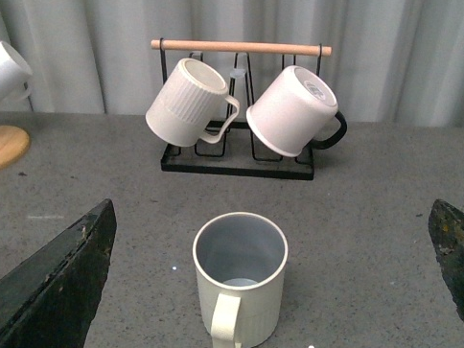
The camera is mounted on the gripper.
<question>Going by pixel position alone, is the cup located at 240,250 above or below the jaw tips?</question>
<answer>below</answer>
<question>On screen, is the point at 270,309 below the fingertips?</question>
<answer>yes</answer>
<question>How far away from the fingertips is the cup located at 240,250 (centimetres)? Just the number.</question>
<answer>30.4</answer>
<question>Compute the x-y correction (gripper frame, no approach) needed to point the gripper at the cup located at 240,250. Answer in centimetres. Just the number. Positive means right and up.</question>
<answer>[-0.2, -23.5]</answer>
